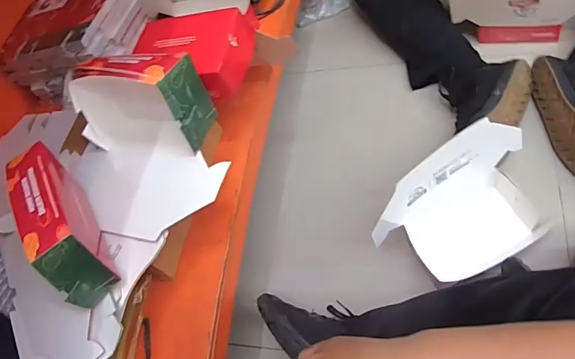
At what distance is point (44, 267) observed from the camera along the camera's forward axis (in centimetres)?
43.2

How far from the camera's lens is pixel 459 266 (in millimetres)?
643

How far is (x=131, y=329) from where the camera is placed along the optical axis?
613 mm

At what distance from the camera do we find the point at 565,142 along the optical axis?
0.672m

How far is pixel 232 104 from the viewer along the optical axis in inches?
30.15

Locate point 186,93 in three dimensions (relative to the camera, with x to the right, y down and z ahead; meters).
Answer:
(-0.125, -0.101, 0.550)

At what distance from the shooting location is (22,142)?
2.846 feet

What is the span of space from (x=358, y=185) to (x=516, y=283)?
41.5 cm

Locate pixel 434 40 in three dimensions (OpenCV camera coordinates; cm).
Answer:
(27.9, -26.8, 83.3)

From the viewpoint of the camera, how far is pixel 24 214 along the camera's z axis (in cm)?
44.8

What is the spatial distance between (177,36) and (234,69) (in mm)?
101

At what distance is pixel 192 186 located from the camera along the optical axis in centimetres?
55.4

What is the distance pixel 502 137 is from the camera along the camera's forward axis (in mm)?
647

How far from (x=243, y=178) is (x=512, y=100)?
474mm

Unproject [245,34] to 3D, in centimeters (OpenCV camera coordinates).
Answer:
(-6.4, -20.0, 62.7)
